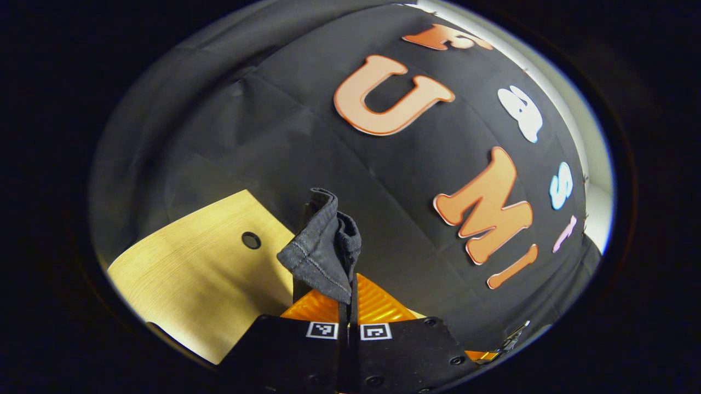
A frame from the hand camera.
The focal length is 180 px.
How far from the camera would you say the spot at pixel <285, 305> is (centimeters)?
32.1
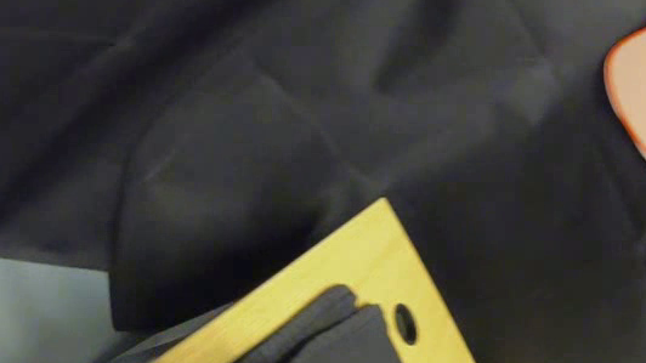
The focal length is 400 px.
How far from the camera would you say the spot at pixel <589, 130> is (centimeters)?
49.2
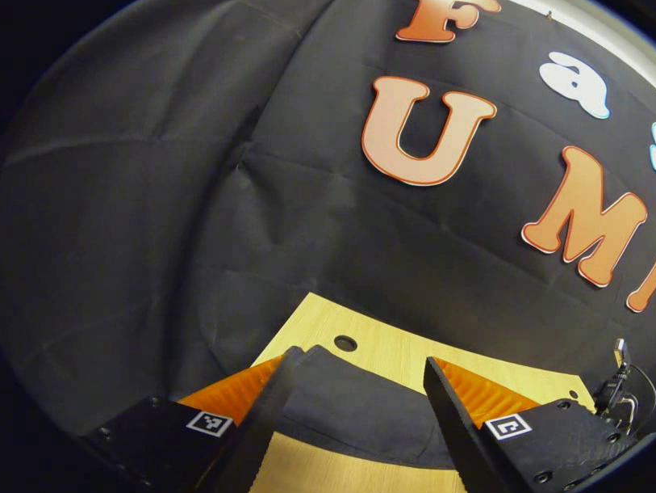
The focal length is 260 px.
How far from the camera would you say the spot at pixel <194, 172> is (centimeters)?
54.5
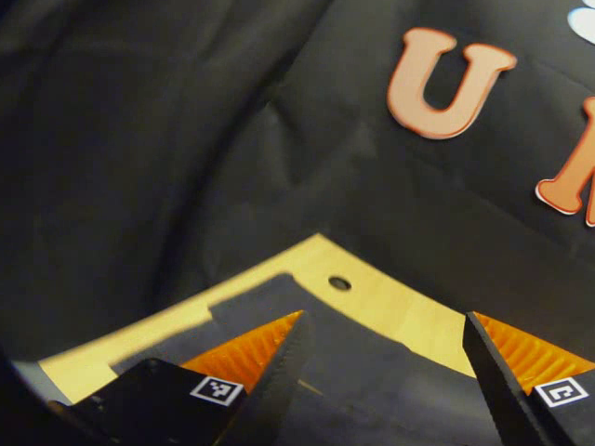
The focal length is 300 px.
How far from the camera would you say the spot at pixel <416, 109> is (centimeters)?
67.0
